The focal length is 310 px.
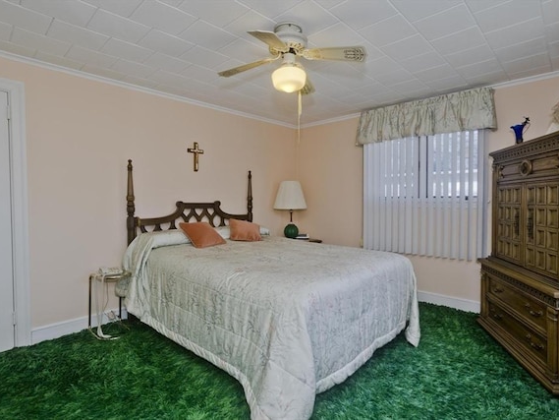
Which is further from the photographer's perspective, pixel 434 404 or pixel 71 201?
pixel 71 201

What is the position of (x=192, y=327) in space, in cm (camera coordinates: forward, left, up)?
(244, 67, -90)

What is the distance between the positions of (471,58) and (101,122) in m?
3.56

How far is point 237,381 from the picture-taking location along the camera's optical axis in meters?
2.21

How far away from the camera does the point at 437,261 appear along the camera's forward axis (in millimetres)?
3785

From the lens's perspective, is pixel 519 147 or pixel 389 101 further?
pixel 389 101

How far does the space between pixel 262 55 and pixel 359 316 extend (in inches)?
88.4

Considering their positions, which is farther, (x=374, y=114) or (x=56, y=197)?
(x=374, y=114)

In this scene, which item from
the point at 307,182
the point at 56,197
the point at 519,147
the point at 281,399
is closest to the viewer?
the point at 281,399

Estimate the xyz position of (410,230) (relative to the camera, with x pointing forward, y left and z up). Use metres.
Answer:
(3.97, -1.69, -0.27)

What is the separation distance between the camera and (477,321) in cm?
310

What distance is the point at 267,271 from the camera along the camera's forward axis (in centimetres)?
223

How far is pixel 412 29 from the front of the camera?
2.21 m

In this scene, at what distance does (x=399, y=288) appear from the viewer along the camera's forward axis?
2.61 m

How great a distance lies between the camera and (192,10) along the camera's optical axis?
2052 millimetres

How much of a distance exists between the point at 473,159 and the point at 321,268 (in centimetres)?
238

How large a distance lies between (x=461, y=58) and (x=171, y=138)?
10.2 ft

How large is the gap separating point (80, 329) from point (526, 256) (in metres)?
4.09

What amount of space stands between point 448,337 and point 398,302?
705 mm

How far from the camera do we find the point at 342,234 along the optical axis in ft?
15.6

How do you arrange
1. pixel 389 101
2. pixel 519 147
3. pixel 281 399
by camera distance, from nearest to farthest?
pixel 281 399
pixel 519 147
pixel 389 101

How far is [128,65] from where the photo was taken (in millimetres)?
2945

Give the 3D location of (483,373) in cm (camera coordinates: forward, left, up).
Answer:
(223, -150, -120)
